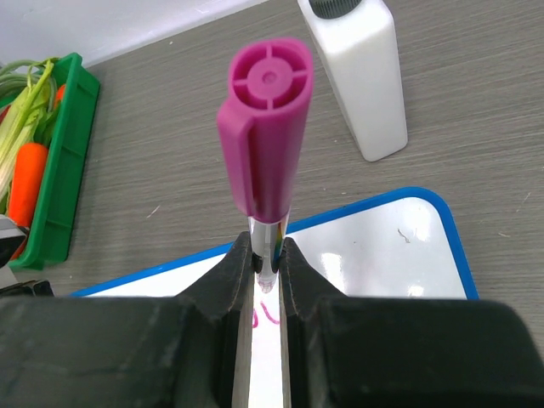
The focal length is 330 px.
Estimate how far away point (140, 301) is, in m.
0.04
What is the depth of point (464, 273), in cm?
18.2
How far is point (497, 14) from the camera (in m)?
0.34
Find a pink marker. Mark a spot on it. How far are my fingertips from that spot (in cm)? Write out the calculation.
Where the fingertips would meet: pixel (266, 243), depth: about 14.9 cm
Pink marker: pixel (261, 116), depth: about 4.8 cm
Forward = object depth - fingertip depth = 4.8 - 14.9 = -10.1 cm
Right of the fingertips: about 0.1 cm
Down from the fingertips: about -3.1 cm
Distance = sqrt(forward^2 + right^2 + down^2) = sqrt((-10.1)^2 + 0.1^2 + (-3.1)^2) = 10.6 cm
